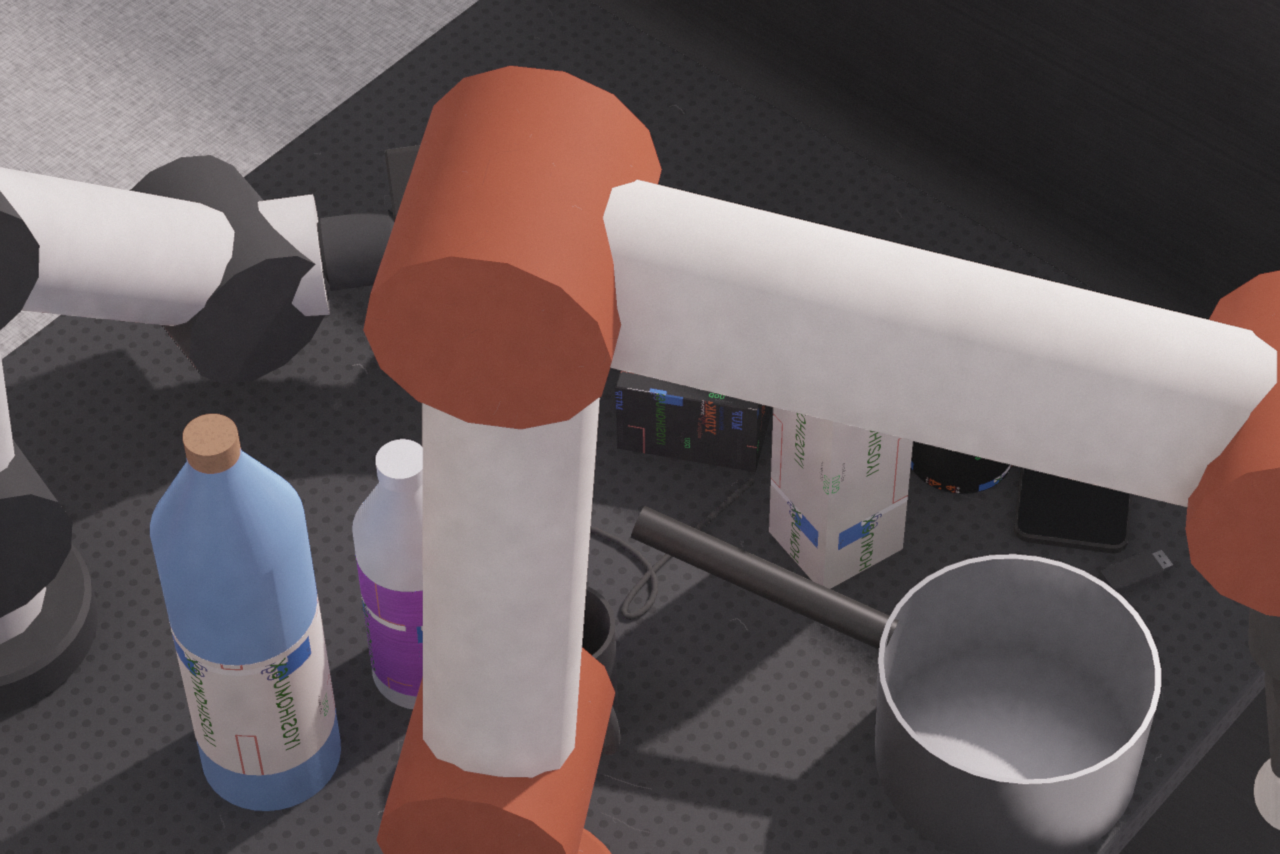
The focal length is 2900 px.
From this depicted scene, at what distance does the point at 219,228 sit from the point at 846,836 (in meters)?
0.56

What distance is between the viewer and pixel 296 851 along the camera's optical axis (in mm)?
1786

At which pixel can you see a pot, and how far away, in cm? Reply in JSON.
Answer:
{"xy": [983, 691], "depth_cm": 185.3}

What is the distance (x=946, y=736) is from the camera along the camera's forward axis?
183.1cm

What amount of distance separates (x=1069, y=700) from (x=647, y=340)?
2.249 feet

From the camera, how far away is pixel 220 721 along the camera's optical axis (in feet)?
5.70

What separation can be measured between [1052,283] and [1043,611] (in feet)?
1.93

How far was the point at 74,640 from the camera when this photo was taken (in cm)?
185.5

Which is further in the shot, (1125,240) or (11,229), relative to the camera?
(1125,240)

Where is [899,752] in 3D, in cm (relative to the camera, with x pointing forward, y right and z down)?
(175.2, 15.7, 19.7)

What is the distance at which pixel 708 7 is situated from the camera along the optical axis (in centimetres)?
223.3

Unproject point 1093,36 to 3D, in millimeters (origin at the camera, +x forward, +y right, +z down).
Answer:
(1962, 307, -264)

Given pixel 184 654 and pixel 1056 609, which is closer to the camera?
pixel 184 654

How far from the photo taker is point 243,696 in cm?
171.1

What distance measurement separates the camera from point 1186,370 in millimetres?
1259

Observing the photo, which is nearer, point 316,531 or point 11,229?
point 11,229

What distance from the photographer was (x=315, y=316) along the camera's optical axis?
6.394 feet

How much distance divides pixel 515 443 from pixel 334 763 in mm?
554
